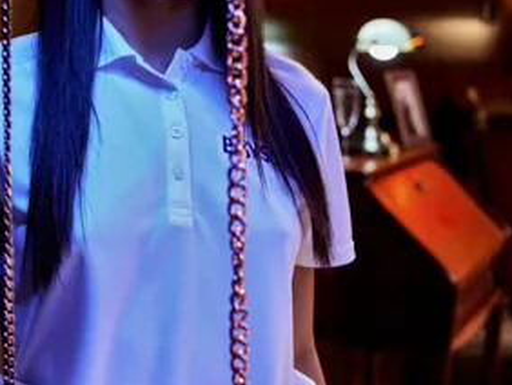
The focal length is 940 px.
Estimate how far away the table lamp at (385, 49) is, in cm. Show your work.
Opposite edges: (396, 19), (364, 154)
Physical size ≈ 36.1 cm
Size in pixels = sqrt((396 - 364)^2 + (154 - 19)^2) = 139 px
Distance = focal length * physical size / size in pixels = 940 * 36.1 / 139 = 244.1 cm
